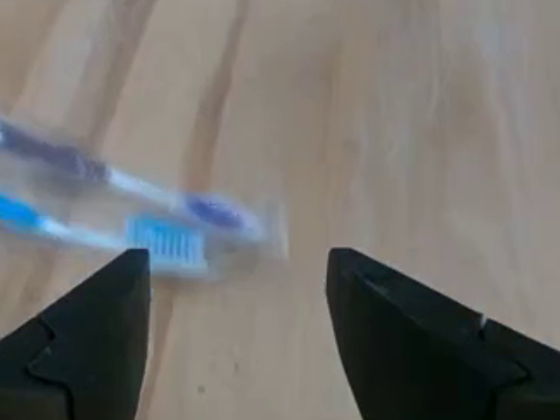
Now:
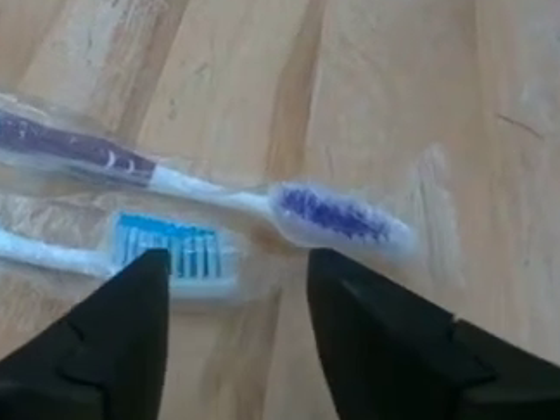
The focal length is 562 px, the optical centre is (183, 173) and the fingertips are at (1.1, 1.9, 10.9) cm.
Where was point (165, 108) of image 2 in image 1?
[120, 125]
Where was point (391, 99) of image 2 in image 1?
[271, 129]
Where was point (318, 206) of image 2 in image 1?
[218, 209]
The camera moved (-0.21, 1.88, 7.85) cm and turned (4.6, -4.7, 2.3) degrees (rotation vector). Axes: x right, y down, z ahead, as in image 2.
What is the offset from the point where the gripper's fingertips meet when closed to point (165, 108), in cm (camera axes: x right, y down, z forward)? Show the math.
In image 1: (120, 125)
Lens distortion: small
Corrected for the turn = (120, 125) rotated by (-4.6, 4.7, -2.3) degrees = (166, 172)
Shift in y = 172 - 108 = 64 px
Pixels from centre = 172 - 173 = -1 px
Depth = (focal length * move down - pixels from centre * move ahead) / shift = (562 * 1.88 - (-1) * 7.85) / 64 = (1056.56 - (-7.85)) / 64 = 1064.41 / 64 = 16.6 cm
Right of the camera = (x - centre x) * depth / focal length = (165 - 183) * 16.6 / 562 = -0.5 cm
Down from the camera = (y - centre y) * depth / focal length = (108 - 173) * 16.6 / 562 = -1.9 cm
Offset = (right, down, depth) - fingertips = (-0.5, -1.9, 16.6) - (1.1, 1.9, 10.9) = (-1.6, -3.8, 5.7) cm
Would closing now pinch that exact spot? no
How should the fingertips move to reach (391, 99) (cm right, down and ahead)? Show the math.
In image 1: (271, 129)
Lens distortion: small
Corrected for the turn = (271, 129) rotated by (-4.6, 4.7, -2.3) degrees = (318, 169)
Shift in x = 318 - 391 = -73 px
Pixels from centre = 318 - 183 = 135 px
Depth = (focal length * move right - pixels from centre * move ahead) / shift = (562 * (-0.21) - 135 * 7.85) / (-73) = (-118.02 - 1059.75) / (-73) = -1177.77 / (-73) = 16.1 cm
Right of the camera = (x - centre x) * depth / focal length = (391 - 183) * 16.1 / 562 = 6.0 cm
Down from the camera = (y - centre y) * depth / focal length = (99 - 173) * 16.1 / 562 = -2.1 cm
Offset = (right, down, depth) - fingertips = (6.0, -2.1, 16.1) - (1.1, 1.9, 10.9) = (4.9, -4.0, 5.2) cm
Would closing now pinch that exact spot? no
